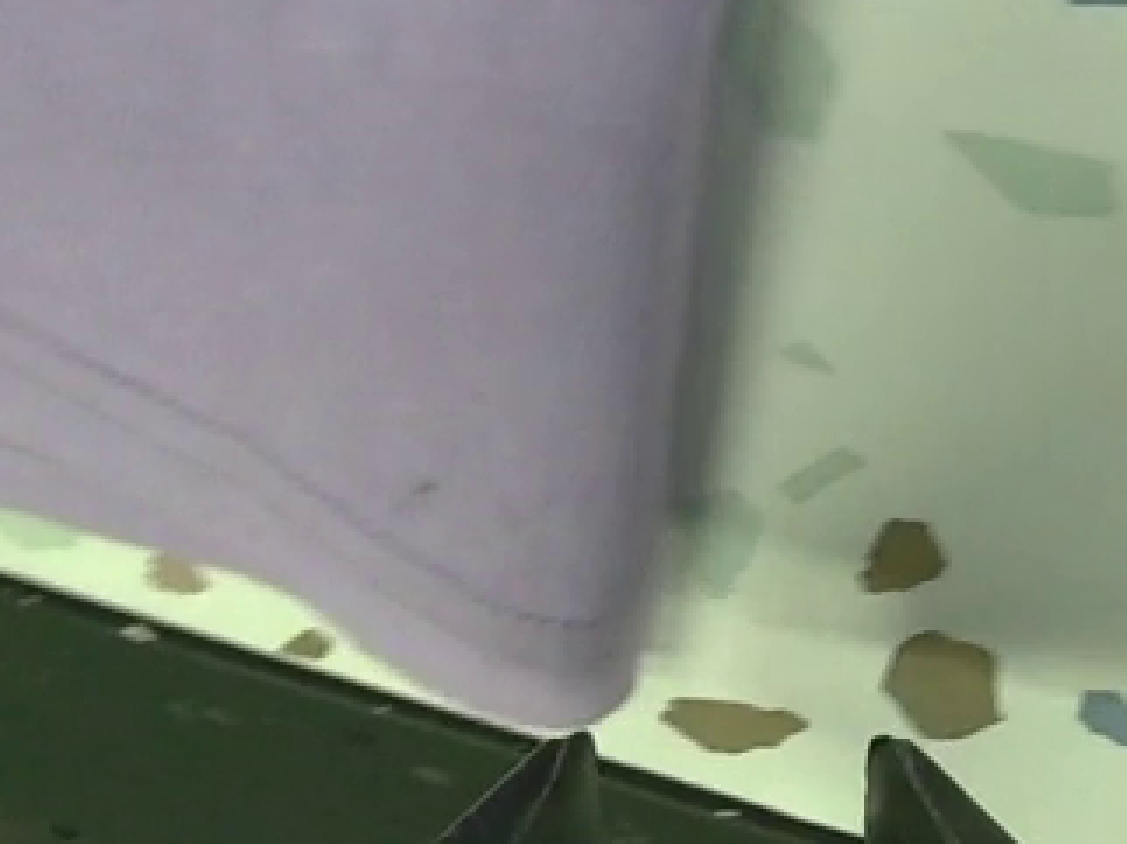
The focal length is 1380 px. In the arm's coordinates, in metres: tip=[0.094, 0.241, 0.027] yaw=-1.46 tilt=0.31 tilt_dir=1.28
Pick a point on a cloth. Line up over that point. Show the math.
Cloth: pixel (148, 145)
Where the gripper would land: (785, 629)
Gap right in the picture ~ -0.067 m
Gap up in the picture ~ 0.054 m
Picture right, in the arm's axes = (cos(yaw), sin(yaw)) = (cos(-1.46), sin(-1.46)) = (0.111, -0.994)
Picture up, in the arm's axes = (-sin(yaw), cos(yaw)) = (0.994, 0.111)
Move = gap right * picture right + gap up * picture up = -0.067 * (0.111, -0.994) + 0.054 * (0.994, 0.111) = (0.046, 0.073) m
Goal = tip + move = (0.094, 0.241) + (0.046, 0.073) = (0.140, 0.314) m
Distance to move = sqrt(0.046**2 + 0.073**2) = 0.086 m
Lined up already (within 0.02 m)? 0.086 >= 0.02, so no
